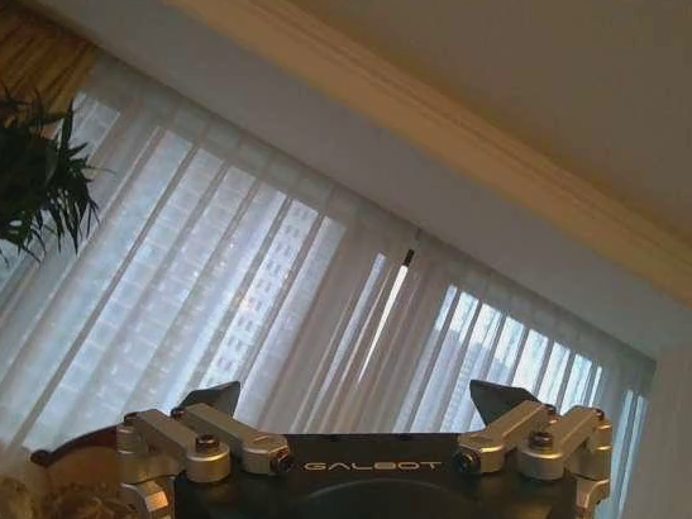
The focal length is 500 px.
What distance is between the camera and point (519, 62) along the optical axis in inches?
66.45

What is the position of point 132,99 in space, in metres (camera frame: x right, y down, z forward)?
(-1.135, -0.849, 2.616)

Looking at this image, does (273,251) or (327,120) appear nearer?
(327,120)

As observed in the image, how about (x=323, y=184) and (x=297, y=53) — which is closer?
(x=297, y=53)

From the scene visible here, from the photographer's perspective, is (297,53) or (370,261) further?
(370,261)

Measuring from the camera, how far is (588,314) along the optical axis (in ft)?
8.898

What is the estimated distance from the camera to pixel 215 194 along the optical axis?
2639 millimetres

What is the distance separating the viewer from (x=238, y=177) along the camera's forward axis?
2.696m

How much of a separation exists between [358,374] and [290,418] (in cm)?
43.5

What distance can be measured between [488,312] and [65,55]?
266.2 cm

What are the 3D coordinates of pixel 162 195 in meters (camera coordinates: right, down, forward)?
(-0.953, -0.332, 2.556)

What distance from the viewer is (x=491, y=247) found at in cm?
251.1

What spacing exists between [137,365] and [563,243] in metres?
2.034

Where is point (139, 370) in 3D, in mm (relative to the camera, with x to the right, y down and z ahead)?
(-994, 533, 2343)

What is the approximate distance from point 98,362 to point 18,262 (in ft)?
1.984

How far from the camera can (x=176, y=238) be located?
2528 millimetres

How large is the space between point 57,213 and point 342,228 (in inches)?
56.11

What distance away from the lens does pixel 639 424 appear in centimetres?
304.8

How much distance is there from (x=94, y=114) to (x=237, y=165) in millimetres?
767

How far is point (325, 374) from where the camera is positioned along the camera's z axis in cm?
262.2

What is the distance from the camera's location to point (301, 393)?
2561 millimetres
